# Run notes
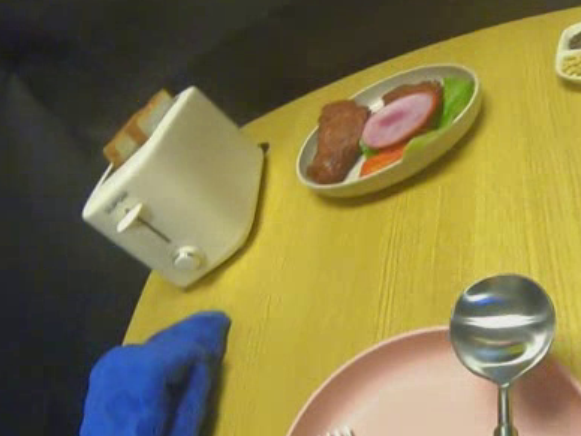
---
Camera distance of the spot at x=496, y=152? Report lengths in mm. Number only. 357
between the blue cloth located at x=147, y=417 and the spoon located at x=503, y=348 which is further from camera blue cloth
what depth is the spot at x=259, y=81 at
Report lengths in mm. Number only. 722
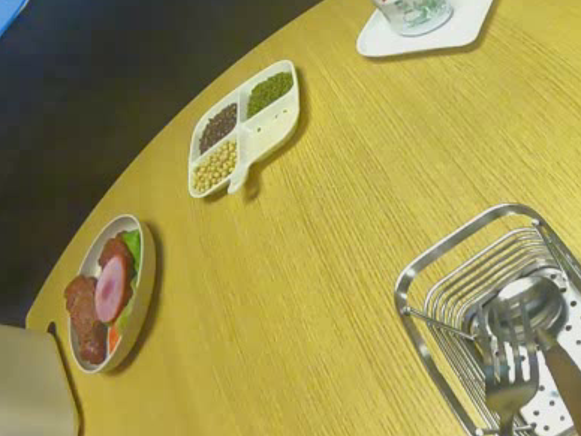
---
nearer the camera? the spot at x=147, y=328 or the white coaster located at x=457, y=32 white coaster located at x=457, y=32
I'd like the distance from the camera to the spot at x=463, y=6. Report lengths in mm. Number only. 431
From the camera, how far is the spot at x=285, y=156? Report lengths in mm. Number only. 471
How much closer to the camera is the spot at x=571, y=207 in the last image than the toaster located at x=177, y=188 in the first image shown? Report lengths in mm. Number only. 176
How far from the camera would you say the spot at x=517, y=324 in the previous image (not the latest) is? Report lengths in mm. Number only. 146
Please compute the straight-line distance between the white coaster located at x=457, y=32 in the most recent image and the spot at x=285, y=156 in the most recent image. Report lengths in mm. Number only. 201
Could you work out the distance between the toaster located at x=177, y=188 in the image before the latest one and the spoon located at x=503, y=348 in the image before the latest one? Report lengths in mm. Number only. 346
